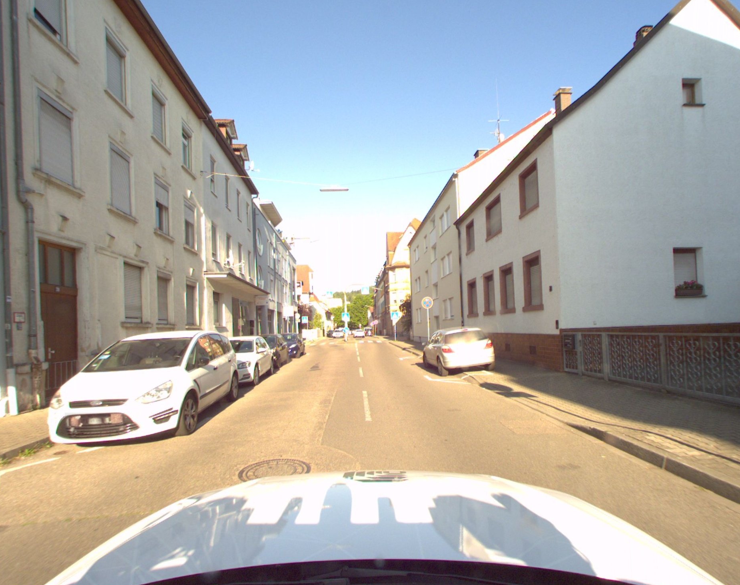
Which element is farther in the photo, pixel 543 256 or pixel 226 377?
pixel 543 256

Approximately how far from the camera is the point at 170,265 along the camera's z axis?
1449 centimetres

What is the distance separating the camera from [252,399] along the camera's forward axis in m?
8.77

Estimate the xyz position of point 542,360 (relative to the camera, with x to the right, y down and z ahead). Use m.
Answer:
(5.38, 2.09, 11.92)

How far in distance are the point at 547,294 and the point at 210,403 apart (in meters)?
9.81

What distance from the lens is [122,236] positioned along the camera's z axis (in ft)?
37.8

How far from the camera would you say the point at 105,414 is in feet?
16.4

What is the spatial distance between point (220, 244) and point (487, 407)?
17.0m

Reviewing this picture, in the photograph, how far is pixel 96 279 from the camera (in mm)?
10199

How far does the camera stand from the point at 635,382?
8.04 m

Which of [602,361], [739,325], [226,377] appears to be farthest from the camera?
[739,325]

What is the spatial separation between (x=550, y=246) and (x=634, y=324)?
3276mm

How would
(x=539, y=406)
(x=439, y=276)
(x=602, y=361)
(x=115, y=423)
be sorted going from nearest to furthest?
1. (x=115, y=423)
2. (x=539, y=406)
3. (x=602, y=361)
4. (x=439, y=276)

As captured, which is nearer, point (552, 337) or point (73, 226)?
point (73, 226)

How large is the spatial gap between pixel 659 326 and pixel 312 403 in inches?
404

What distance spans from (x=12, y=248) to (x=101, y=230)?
3011 millimetres

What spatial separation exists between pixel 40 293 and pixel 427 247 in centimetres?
2531

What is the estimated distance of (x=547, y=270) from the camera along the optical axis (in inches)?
463

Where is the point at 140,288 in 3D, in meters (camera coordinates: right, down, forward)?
(-7.39, -0.12, 12.58)

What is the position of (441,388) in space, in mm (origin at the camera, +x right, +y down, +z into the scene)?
(1815, 2388, 9566)

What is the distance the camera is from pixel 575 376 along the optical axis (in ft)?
32.7

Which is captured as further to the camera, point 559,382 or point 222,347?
point 559,382

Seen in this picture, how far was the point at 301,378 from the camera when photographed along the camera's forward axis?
12348 mm
